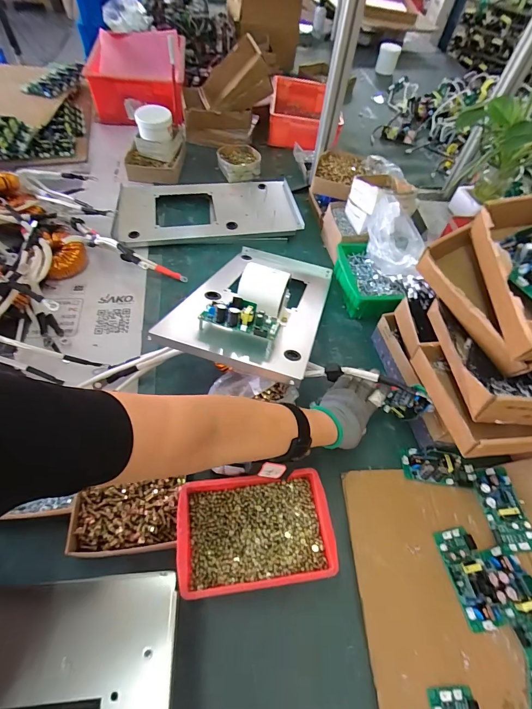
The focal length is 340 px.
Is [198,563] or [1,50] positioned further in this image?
[1,50]

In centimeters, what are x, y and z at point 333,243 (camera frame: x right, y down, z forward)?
(16.2, -26.6, 80.3)

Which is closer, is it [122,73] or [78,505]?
[78,505]

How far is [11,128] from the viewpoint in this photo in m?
0.921

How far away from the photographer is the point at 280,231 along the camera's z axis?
0.853 metres

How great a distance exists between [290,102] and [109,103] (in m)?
0.639

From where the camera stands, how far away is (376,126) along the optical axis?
1.287 meters

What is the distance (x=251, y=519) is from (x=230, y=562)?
0.059 m

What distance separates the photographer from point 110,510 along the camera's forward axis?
17.83 inches

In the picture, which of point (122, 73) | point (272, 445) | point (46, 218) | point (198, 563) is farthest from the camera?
point (122, 73)

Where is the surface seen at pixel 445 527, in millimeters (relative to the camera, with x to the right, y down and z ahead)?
(271, 262, 508)

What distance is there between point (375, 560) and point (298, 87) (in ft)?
4.743

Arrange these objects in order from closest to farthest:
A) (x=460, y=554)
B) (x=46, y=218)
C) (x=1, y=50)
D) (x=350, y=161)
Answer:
(x=460, y=554)
(x=46, y=218)
(x=350, y=161)
(x=1, y=50)

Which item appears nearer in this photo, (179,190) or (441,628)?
(441,628)

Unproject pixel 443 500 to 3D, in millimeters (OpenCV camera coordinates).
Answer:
(281, 231, 533)

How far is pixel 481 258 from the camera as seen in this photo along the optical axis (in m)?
0.459

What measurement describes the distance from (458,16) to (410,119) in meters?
1.196

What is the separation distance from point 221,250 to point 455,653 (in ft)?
2.725

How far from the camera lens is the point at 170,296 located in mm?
774

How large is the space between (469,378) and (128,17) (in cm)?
165.8

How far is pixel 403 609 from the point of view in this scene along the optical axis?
453mm

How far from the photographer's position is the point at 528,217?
474 mm

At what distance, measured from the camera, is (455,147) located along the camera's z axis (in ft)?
3.989
